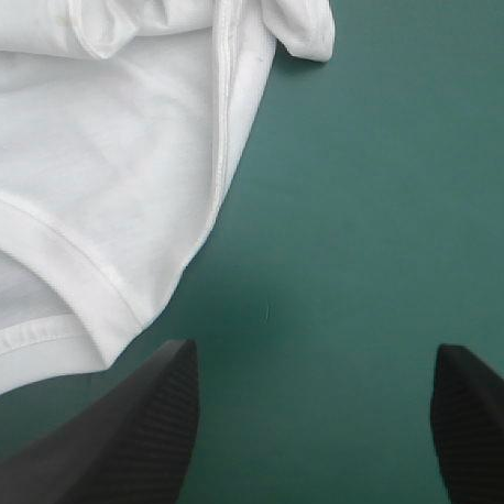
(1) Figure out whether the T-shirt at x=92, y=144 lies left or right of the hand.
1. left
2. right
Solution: 1
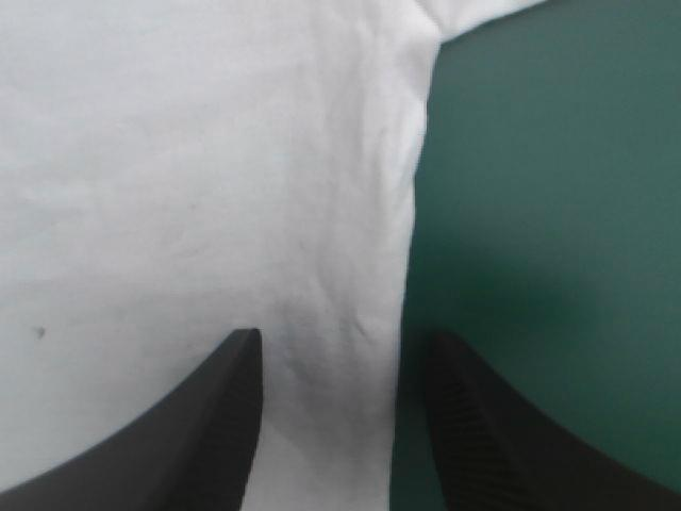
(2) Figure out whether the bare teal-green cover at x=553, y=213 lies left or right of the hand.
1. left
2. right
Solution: 2
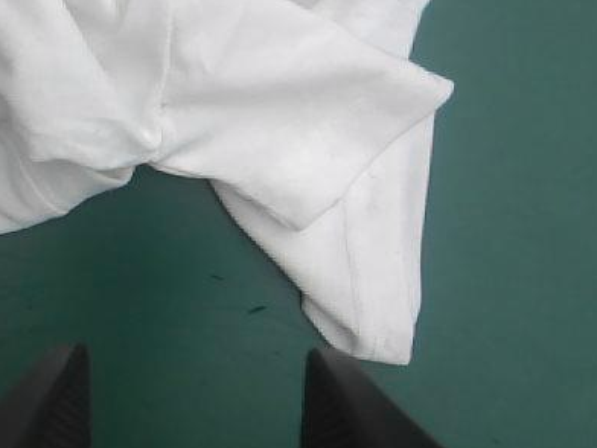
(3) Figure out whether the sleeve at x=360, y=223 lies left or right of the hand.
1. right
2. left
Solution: 1
